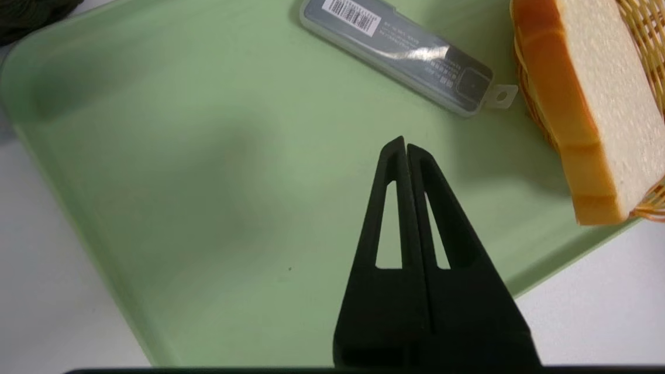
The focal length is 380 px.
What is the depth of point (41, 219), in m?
0.212
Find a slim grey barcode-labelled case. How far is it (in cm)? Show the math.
Pixel: (403, 50)
Endpoints: (391, 77), (421, 27)
Span in the image = √((421 - 391)² + (77 - 27)²) = 58 px
Actual span ≈ 3.6 cm
Distance from the camera = focal length · actual span / span in the image = 380 · 3.6 / 58 = 23.6 cm
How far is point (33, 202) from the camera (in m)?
0.211
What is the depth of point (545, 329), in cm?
26.6
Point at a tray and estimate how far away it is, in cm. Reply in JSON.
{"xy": [175, 186], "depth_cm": 22.2}
